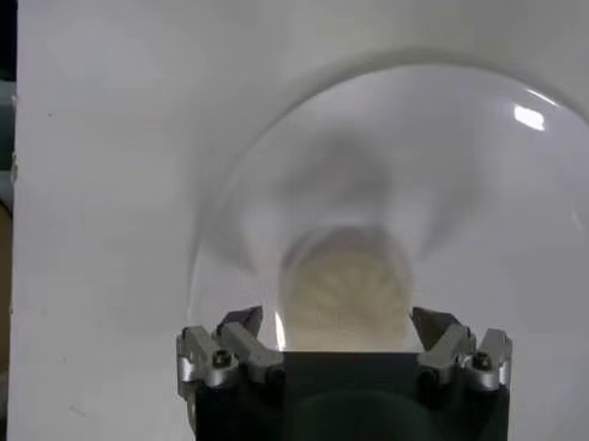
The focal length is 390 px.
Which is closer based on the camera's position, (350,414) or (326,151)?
(350,414)

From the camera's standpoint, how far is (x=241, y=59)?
27.1 centimetres

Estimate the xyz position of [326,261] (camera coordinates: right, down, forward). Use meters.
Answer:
(0.022, 0.028, 0.263)

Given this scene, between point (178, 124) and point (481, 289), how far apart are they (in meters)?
0.237

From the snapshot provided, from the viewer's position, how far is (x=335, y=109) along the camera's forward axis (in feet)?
0.831

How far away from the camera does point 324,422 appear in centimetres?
12.3

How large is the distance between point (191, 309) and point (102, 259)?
0.069 m

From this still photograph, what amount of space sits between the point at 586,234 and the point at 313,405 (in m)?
0.236

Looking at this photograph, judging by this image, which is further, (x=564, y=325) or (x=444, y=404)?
(x=564, y=325)

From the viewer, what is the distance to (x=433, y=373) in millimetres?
144

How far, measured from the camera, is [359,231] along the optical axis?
0.263 metres

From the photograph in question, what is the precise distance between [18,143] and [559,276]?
0.378 m

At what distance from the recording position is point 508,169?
0.259m

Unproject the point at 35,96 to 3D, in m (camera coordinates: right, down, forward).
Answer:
(-0.172, -0.082, 0.271)

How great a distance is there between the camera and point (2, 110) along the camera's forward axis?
0.789m

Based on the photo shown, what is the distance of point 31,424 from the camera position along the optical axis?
0.268m

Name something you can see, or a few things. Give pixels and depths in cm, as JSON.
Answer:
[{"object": "baozi", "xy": [346, 291], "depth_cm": 26.3}, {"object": "plate", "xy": [530, 204], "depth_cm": 26.0}]
